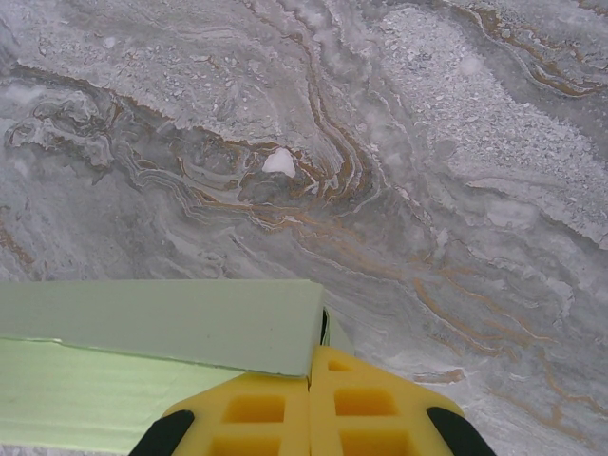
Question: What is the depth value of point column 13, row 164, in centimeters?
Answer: 27.7 cm

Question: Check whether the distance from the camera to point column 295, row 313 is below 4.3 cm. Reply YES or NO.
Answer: NO

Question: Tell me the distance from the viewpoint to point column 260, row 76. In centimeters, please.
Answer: 24.8 cm

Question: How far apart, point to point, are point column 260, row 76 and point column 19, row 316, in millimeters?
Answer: 197 mm

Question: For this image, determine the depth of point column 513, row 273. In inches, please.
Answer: 7.4 in

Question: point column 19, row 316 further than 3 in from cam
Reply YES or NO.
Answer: YES

